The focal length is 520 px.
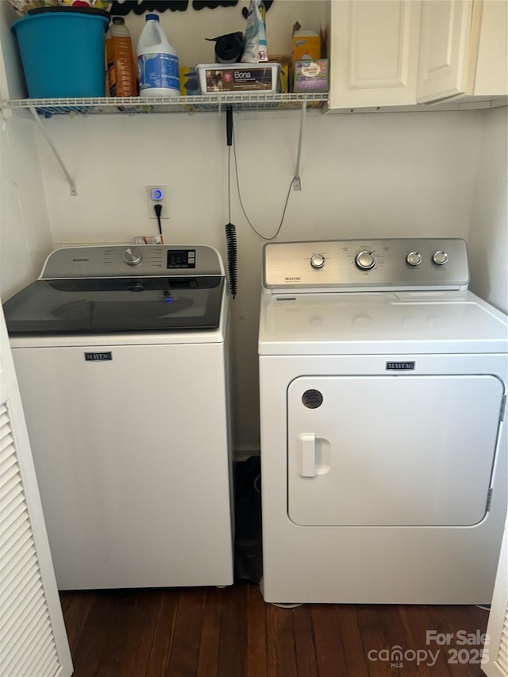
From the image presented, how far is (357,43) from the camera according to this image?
160cm

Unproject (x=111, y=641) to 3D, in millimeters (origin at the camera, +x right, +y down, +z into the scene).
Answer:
(-455, 968, 1653)

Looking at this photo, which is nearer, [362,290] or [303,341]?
[303,341]

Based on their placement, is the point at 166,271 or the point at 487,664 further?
the point at 166,271

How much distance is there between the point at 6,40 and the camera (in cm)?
175

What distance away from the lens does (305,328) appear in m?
1.51

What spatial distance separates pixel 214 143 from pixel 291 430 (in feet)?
3.88

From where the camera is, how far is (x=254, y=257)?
85.8 inches

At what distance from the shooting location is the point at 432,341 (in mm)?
1411

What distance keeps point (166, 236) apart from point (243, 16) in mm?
857

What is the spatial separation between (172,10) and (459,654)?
2.36 metres

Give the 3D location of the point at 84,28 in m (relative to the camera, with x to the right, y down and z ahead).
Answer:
(-0.54, -0.99, 1.65)

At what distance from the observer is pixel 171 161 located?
2.05 m

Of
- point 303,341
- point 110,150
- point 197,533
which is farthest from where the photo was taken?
point 110,150

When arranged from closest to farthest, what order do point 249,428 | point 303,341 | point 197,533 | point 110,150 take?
point 303,341 → point 197,533 → point 110,150 → point 249,428

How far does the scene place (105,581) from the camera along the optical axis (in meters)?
1.78

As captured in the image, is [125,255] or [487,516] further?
[125,255]

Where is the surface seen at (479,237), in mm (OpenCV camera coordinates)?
(880, -394, 2025)

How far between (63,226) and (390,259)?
1315 millimetres

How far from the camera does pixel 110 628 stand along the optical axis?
1697 mm

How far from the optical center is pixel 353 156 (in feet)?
6.72

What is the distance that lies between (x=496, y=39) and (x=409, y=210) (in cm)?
82

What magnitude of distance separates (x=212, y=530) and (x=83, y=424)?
1.79 ft
